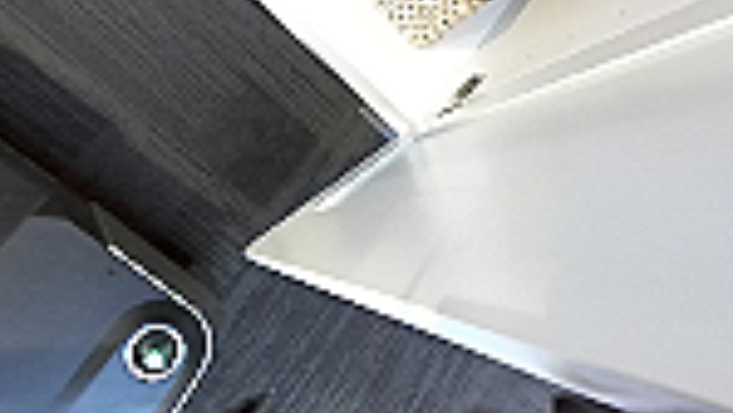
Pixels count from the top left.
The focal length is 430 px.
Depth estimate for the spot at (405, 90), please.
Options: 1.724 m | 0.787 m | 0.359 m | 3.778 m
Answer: 0.787 m
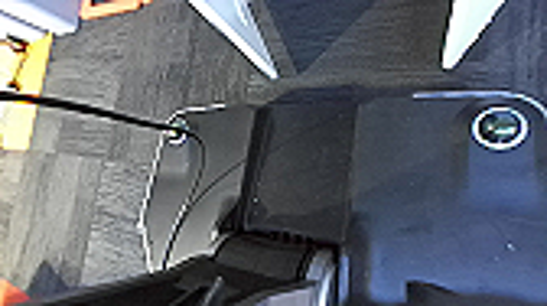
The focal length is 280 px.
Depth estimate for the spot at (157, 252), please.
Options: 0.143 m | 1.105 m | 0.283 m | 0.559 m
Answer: 0.559 m
